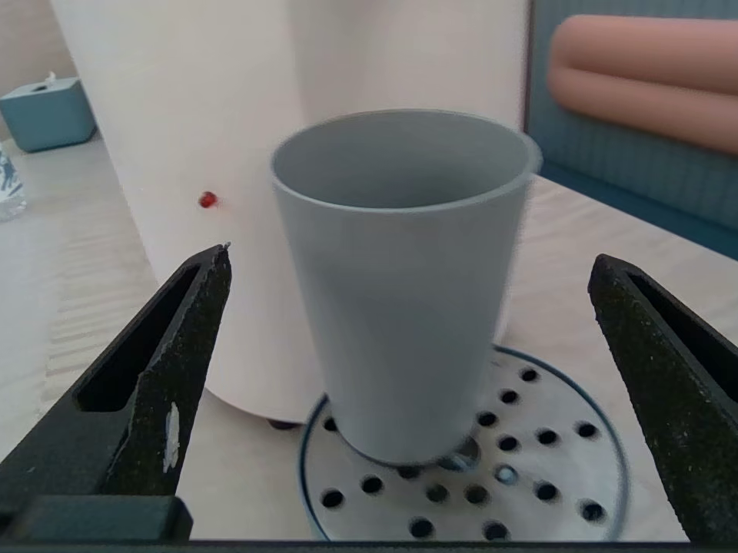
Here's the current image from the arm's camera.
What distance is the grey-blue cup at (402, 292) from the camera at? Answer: 5.3 inches
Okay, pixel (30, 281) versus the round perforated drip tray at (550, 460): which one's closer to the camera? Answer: the round perforated drip tray at (550, 460)
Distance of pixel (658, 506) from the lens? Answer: 8.9 inches
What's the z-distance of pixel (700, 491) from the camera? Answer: 3.2 inches
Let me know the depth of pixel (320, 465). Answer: 7.6 inches
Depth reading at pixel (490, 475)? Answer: 7.2 inches
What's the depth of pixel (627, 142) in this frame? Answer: 46.0 inches
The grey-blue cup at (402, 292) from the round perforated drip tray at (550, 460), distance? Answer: 3.9 inches
